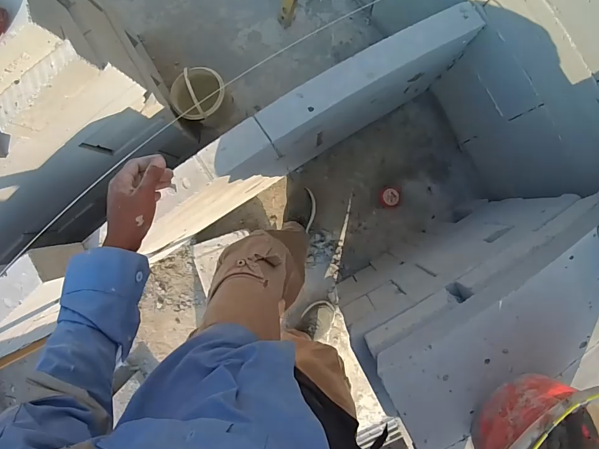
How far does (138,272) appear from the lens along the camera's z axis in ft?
1.466

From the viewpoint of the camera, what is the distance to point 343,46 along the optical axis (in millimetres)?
1325

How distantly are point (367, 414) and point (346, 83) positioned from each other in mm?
1184

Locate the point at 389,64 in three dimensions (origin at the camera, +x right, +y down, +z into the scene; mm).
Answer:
(197, -345, 752)

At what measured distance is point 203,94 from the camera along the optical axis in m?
1.117

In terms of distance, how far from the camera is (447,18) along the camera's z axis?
2.420 feet

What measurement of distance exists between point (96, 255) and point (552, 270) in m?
0.663

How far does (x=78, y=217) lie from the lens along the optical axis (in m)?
1.127

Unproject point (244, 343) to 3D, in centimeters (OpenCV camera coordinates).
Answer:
(-8.1, 17.9, 54.9)

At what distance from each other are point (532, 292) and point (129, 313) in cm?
57.9

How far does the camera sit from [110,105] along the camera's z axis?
0.720 m

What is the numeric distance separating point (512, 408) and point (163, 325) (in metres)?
1.239

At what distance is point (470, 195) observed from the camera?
1290mm

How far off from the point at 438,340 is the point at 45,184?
3.168ft

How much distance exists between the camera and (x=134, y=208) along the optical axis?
0.454 m

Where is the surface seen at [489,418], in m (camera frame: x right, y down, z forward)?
(0.289, 0.274, 0.458)

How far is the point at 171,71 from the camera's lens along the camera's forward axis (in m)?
1.313

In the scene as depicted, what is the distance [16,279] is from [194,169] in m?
0.428
